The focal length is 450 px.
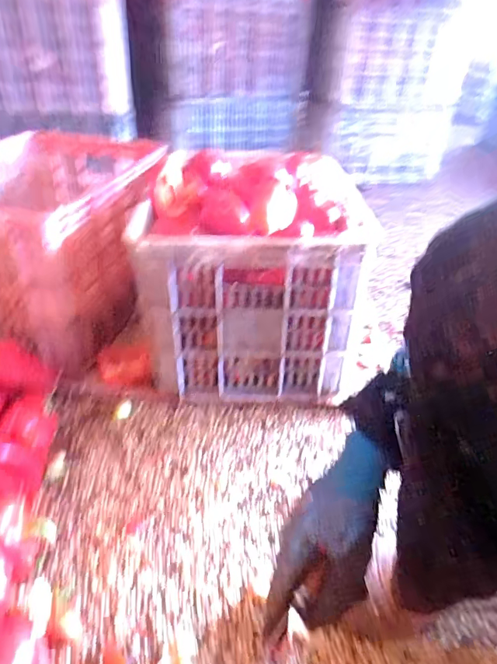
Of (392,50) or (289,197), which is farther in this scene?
(392,50)

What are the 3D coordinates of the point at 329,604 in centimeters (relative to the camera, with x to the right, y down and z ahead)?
(6.8, 22.9, 37.7)

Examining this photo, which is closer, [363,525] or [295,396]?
[363,525]

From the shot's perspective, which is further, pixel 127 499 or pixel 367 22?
pixel 367 22

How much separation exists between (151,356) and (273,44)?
141.0cm

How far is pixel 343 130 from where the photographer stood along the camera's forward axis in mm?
1717

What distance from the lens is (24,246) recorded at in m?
0.669

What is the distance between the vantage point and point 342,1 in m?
1.455

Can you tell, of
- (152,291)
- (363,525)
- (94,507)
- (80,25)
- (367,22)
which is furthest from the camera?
(367,22)

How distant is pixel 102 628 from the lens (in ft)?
1.563

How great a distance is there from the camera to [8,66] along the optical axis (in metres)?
1.194

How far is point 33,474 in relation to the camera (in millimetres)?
560

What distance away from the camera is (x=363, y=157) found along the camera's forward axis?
180.1 cm

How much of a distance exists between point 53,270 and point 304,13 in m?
1.410

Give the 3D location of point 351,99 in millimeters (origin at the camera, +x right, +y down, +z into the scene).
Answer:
(378, -855, 1647)

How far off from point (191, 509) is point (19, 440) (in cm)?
23.8

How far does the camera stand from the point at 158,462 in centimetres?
65.5

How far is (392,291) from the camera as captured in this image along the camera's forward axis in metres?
1.107

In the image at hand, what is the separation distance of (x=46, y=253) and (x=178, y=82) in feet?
3.649

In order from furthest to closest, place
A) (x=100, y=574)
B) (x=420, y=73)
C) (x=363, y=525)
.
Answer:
(x=420, y=73) → (x=100, y=574) → (x=363, y=525)

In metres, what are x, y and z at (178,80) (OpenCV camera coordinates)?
(-0.238, -0.859, 1.532)

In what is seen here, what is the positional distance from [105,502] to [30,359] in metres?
0.270

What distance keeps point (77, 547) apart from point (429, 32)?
194.8 cm
